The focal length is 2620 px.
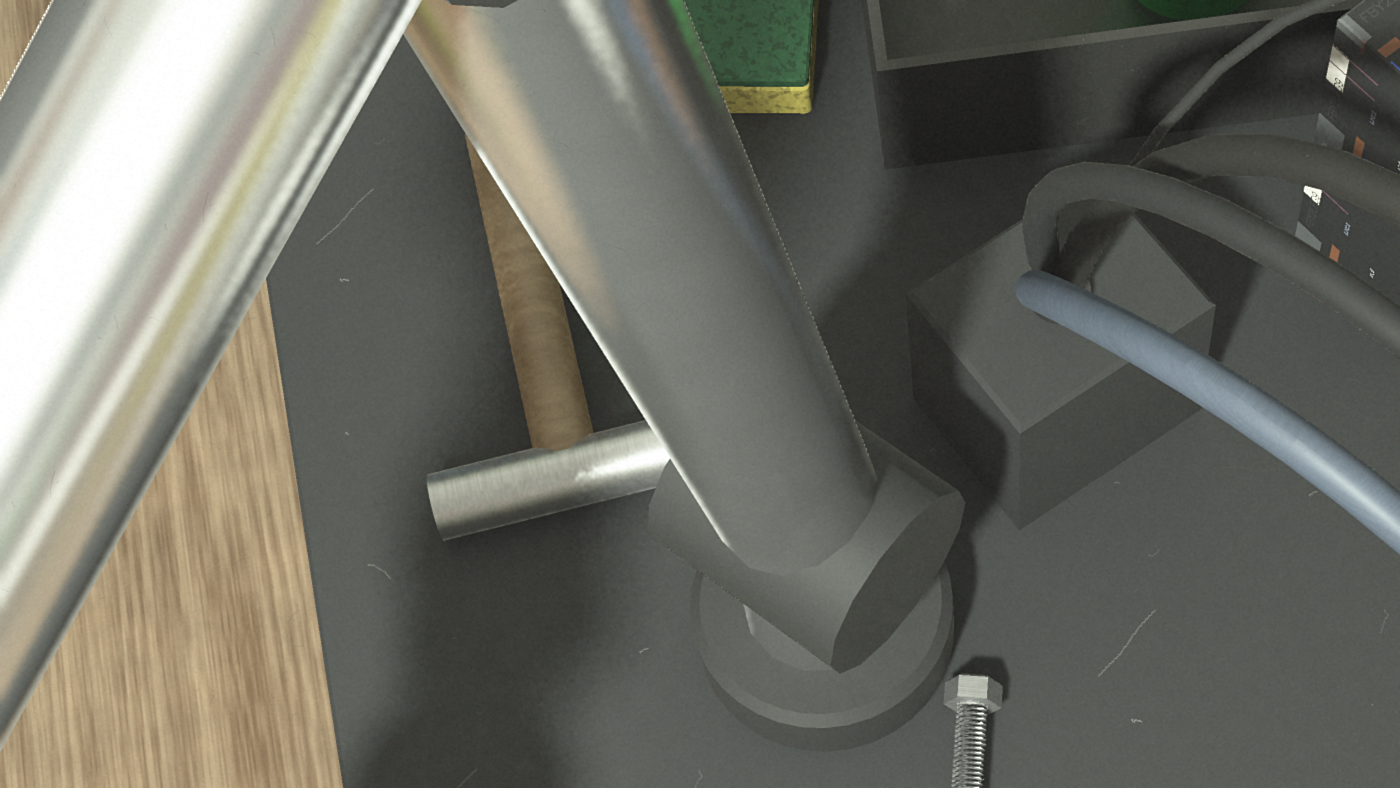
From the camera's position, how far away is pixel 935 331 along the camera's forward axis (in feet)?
3.160

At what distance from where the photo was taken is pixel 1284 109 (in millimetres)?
1084

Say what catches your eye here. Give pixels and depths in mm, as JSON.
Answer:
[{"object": "hammer", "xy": [548, 401], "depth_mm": 1039}]

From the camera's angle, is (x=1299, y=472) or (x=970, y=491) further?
(x=970, y=491)

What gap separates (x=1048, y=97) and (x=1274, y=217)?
0.105m

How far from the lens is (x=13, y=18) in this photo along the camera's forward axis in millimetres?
2267

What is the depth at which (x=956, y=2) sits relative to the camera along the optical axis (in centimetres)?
112.9

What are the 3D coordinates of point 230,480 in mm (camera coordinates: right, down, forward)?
(-366, 67, 2047)

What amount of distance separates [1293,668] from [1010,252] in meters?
0.190

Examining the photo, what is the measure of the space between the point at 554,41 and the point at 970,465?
1.738 feet

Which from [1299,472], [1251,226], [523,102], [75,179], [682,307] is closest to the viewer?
[75,179]

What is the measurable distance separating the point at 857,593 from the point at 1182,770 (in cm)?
18.2

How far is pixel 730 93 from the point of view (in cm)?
110.4

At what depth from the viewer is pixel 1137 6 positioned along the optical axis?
44.03 inches

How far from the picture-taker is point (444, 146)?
44.39 inches

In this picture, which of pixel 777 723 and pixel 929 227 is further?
pixel 929 227

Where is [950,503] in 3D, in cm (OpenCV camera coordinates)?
(8.5, 3.7, 89.4)

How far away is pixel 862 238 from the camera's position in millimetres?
1086
